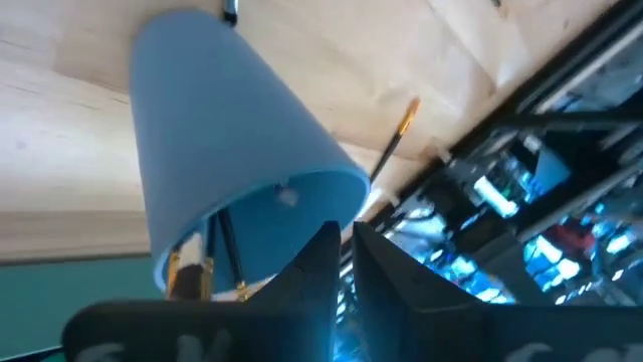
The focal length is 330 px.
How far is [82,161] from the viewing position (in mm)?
201

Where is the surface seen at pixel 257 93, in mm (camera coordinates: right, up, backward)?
(-23, 33, -120)

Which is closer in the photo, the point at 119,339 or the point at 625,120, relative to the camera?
the point at 119,339

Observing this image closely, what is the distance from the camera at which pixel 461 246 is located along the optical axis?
465 mm

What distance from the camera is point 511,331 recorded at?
36mm

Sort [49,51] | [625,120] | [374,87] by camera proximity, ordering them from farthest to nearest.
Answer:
[625,120], [374,87], [49,51]

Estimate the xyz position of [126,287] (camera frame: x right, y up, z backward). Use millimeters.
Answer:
(-165, -89, -275)

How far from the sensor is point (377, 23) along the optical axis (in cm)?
22.9

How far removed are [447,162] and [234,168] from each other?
1.457 feet

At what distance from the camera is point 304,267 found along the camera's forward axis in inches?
2.75

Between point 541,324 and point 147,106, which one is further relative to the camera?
point 147,106

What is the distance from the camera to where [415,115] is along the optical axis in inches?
14.23

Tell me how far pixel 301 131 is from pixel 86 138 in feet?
0.502

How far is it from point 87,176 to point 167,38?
12.4cm

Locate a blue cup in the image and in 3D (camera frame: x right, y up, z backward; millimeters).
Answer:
(231, 151), at (-26, 9, -97)

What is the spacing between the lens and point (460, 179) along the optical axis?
537mm

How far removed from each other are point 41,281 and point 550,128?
21.86 inches

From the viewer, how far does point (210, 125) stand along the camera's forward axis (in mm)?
104
